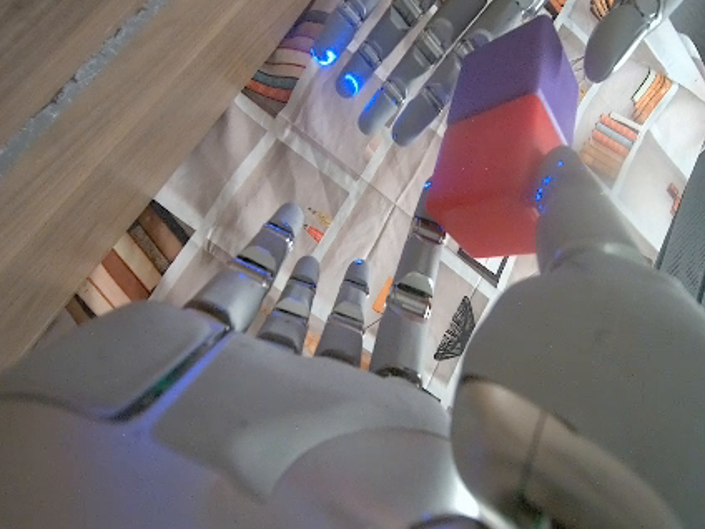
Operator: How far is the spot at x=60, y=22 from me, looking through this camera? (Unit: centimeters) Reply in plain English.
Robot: The spot at x=60, y=22 has a depth from the camera of 22.6 cm.
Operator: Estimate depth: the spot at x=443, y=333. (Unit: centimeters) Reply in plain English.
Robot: The estimated depth of the spot at x=443, y=333 from the camera is 60.5 cm.
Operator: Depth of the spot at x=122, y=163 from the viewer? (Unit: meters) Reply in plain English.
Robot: Along the camera's viewing axis, the spot at x=122, y=163 is 0.382 m out.
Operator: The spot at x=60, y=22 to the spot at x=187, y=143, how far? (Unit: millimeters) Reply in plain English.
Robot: The segment joining the spot at x=60, y=22 and the spot at x=187, y=143 has a length of 272 mm.
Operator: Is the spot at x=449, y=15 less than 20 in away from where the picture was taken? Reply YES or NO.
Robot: YES
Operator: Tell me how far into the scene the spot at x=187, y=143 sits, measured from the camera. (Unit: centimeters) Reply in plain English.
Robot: From where the picture was taken, the spot at x=187, y=143 is about 49.4 cm away.
